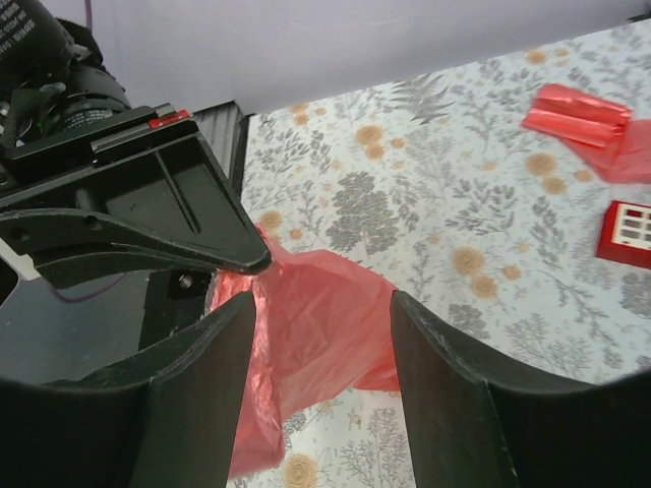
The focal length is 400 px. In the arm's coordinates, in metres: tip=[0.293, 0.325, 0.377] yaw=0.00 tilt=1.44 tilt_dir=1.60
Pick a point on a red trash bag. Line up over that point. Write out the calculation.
Red trash bag: at (321, 340)
Where the gripper would land: (404, 430)
Offset right in the image ≈ -0.013 m
Offset up in the image ≈ 0.003 m
Image right, in the arm's axes = (cos(yaw), sin(yaw)) = (cos(0.00), sin(0.00)) = (1.000, 0.000)
Image up, in the arm's axes = (-sin(yaw), cos(yaw)) = (0.000, 1.000)
Move = offset right × image right + offset up × image up = -0.013 × (1.000, 0.000) + 0.003 × (0.000, 1.000) = (-0.013, 0.003) m
Goal = tip + move = (0.293, 0.325) + (-0.013, 0.003) = (0.280, 0.328) m
Distance to move = √((-0.013)² + 0.003²) = 0.013 m
Lined up to begin with (within 0.02 m)? 0.013 < 0.02, so yes
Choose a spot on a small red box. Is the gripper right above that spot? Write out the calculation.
Small red box: at (625, 241)
Where the gripper would land: (404, 430)
Offset right in the image ≈ 0.267 m
Offset up in the image ≈ 0.179 m
Image right, in the arm's axes = (cos(yaw), sin(yaw)) = (cos(0.00), sin(0.00)) = (1.000, 0.000)
Image up, in the arm's axes = (-sin(yaw), cos(yaw)) = (0.000, 1.000)
Move = offset right × image right + offset up × image up = 0.267 × (1.000, 0.000) + 0.179 × (0.000, 1.000) = (0.267, 0.179) m
Goal = tip + move = (0.293, 0.325) + (0.267, 0.179) = (0.560, 0.504) m
Distance to move = √(0.267² + 0.179²) = 0.321 m
Lined up (within 0.02 m)? 0.321 ≥ 0.02, so no
